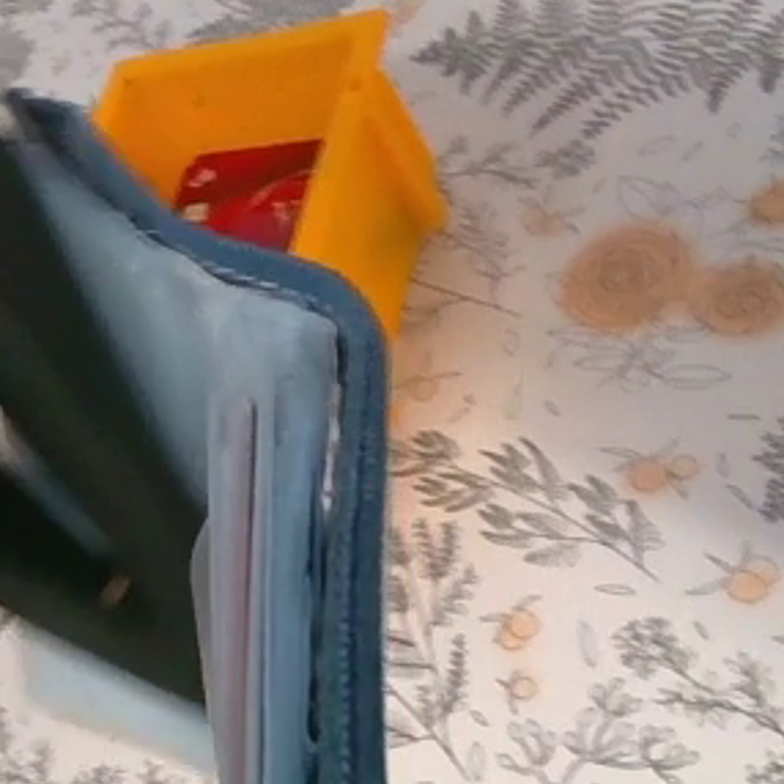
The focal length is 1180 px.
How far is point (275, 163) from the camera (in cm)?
46.0
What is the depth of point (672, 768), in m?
0.322
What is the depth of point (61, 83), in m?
0.619
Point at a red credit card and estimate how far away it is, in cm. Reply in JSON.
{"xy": [242, 182], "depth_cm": 46.2}
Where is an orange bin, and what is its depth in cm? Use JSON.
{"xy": [283, 86], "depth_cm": 43.7}
